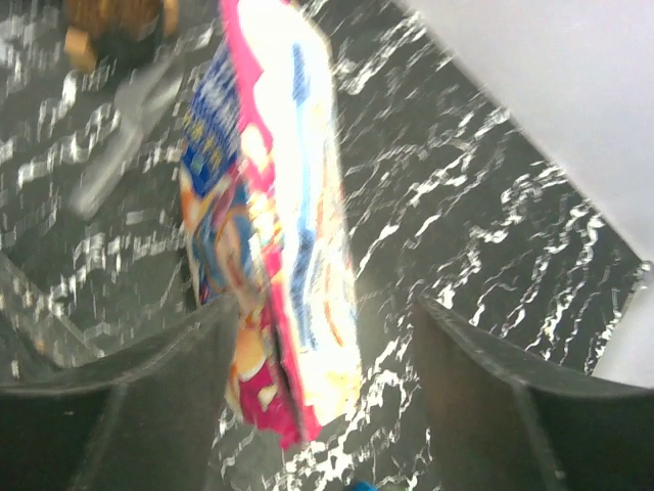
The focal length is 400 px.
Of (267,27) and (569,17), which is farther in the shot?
(569,17)

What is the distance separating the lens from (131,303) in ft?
1.445

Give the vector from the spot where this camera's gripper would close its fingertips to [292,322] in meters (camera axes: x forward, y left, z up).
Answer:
(0.071, 0.018, -0.020)

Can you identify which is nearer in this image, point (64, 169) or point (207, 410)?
point (207, 410)

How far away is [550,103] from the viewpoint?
25.59 inches

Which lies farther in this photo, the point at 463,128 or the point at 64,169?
the point at 463,128

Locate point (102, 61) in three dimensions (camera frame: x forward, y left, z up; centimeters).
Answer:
(49.2, 28.0, 23.3)

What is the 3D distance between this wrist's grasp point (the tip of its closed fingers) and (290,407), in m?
0.095

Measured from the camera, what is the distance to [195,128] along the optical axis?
13.02 inches

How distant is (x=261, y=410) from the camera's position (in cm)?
24.6

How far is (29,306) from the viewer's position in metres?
0.412

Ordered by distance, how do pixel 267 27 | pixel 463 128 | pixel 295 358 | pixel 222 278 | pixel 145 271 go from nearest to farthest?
1. pixel 295 358
2. pixel 267 27
3. pixel 222 278
4. pixel 145 271
5. pixel 463 128

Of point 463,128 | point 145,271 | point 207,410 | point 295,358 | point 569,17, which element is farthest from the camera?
point 463,128

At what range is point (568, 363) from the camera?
60.3cm

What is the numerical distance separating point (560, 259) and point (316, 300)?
54.1 cm

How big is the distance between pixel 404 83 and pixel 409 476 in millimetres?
570

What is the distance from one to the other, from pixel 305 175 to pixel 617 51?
549 mm

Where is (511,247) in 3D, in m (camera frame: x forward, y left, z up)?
(0.628, -0.289, 0.004)

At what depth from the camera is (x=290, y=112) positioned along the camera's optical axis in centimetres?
25.7

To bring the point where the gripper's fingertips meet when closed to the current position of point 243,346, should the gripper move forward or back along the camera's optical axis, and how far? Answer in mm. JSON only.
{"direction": "forward", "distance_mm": 119}

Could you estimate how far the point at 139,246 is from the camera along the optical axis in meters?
0.458

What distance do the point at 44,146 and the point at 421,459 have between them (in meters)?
0.583

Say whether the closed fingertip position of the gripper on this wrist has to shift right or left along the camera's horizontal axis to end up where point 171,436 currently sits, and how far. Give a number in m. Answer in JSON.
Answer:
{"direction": "left", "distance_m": 0.032}

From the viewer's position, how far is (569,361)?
0.605 m

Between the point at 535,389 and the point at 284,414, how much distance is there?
0.606ft

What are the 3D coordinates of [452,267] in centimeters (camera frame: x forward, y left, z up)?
(58.2, -18.1, -2.6)

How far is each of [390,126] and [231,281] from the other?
422 millimetres
